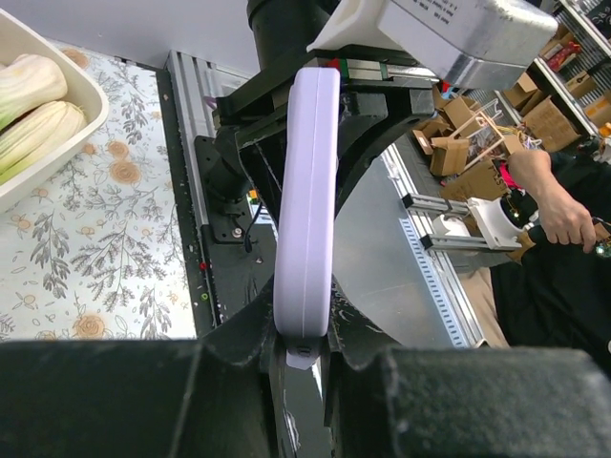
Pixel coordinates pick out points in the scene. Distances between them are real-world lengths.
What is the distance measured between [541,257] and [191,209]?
896 mm

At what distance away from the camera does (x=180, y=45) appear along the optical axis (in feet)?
2.297

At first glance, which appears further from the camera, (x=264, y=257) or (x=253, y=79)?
(x=264, y=257)

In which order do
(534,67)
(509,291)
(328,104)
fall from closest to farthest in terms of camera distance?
(328,104) < (509,291) < (534,67)

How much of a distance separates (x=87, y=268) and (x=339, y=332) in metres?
0.428

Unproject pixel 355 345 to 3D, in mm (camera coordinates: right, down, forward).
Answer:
(10, 24, 78)

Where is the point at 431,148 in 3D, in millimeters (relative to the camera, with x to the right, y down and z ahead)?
(1007, -682, 3010)

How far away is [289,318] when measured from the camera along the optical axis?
7.5cm

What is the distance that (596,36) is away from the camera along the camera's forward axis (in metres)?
3.148

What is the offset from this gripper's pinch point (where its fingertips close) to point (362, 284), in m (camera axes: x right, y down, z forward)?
(0.100, 0.074, 0.512)

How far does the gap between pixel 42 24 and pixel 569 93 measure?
3.921 m

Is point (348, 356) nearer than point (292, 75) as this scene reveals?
Yes

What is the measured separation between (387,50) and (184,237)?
43.0 centimetres

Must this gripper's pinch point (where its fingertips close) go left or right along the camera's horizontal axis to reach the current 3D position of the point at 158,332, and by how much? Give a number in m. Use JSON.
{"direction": "left", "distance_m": 0.171}

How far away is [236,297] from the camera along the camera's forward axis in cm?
51.1

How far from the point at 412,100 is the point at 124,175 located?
1.507 feet

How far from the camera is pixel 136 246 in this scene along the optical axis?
47.2 cm

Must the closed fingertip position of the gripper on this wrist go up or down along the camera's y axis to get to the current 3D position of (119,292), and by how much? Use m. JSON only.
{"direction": "down", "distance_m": 0.051}

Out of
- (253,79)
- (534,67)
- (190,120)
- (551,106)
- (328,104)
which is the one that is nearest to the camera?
(328,104)

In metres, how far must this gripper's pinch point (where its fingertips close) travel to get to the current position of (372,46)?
0.099

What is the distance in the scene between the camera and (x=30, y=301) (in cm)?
37.9

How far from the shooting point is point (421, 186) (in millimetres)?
2772

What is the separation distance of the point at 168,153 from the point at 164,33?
254 millimetres

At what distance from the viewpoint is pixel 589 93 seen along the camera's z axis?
316.8 cm

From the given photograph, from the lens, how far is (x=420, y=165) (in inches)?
116.14

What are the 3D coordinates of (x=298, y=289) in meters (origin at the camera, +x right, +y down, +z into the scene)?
(-0.002, 0.011, 0.075)
